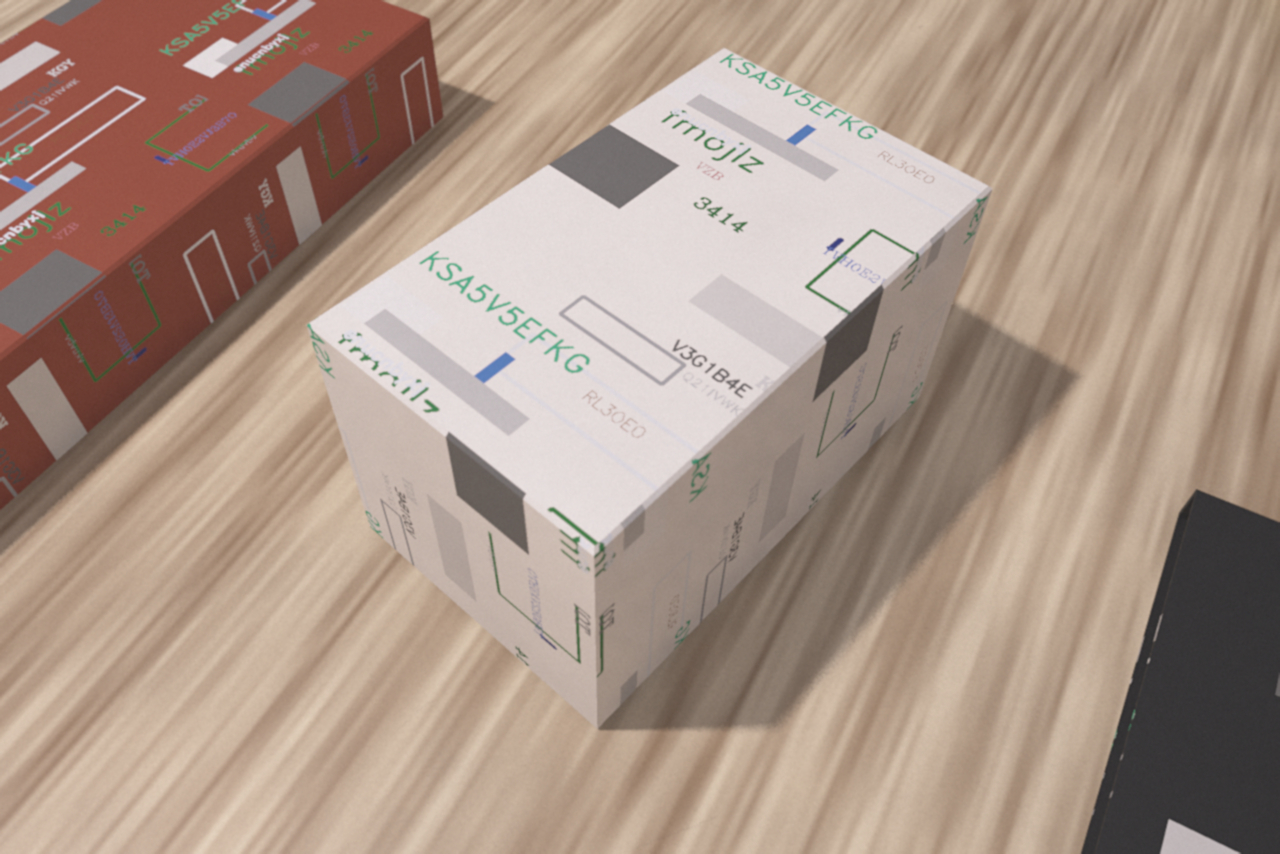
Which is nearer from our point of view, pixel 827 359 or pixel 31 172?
pixel 827 359

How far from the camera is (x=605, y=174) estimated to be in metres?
0.22

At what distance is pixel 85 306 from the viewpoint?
0.804 feet

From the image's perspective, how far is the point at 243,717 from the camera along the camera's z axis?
220 millimetres

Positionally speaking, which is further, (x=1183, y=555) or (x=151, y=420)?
(x=151, y=420)

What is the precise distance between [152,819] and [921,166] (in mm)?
196

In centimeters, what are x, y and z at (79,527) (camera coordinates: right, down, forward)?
(-12.5, 2.2, 24.6)

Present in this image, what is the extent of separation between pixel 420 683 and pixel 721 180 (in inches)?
4.67

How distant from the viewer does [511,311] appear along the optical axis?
7.76 inches

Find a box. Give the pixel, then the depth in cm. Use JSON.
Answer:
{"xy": [646, 365], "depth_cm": 19.0}

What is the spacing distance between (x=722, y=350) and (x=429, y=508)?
2.51 inches

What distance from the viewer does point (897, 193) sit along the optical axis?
8.63 inches

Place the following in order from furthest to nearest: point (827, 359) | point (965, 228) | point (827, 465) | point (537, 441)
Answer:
1. point (827, 465)
2. point (965, 228)
3. point (827, 359)
4. point (537, 441)

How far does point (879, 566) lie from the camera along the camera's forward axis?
0.24m

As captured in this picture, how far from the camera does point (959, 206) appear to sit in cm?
21.7

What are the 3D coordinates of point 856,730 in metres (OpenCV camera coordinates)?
(0.043, 0.061, 0.222)

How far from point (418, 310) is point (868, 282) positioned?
82mm

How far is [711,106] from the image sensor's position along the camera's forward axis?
235 millimetres
